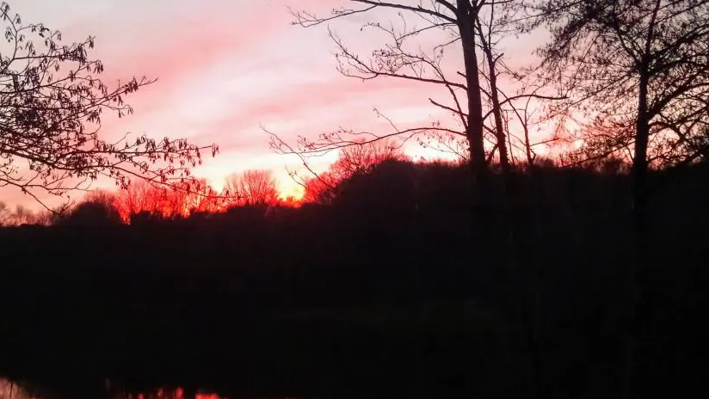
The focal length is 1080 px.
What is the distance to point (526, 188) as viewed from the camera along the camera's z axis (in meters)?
12.6

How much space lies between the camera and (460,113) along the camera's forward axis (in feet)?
36.0

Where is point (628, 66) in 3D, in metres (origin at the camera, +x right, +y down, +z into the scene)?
(2.79, -1.36, 10.99)

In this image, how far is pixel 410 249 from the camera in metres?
48.0

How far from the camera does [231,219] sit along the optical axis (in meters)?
52.4

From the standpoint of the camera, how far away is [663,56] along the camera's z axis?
10.7 metres

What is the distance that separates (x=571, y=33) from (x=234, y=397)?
77.4 feet

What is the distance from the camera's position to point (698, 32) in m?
10.6

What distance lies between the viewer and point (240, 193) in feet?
23.0

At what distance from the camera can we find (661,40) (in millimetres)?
10880

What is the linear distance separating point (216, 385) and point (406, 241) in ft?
48.3

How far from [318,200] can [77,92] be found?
6.18 m

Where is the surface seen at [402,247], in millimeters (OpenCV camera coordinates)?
(2129, 2103, 48887)

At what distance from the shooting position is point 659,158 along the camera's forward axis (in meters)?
11.5

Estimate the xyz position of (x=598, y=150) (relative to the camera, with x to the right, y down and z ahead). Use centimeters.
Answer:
(258, -53, 1151)
